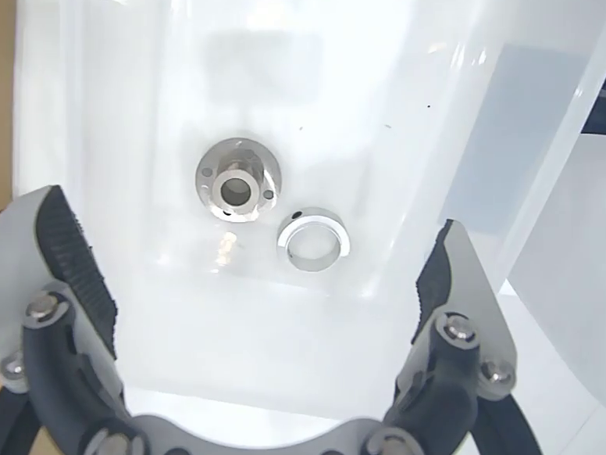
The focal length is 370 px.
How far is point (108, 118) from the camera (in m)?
0.239
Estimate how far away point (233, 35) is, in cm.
21.6
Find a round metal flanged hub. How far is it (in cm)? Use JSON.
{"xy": [238, 177], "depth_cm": 22.3}
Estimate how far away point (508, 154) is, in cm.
23.3
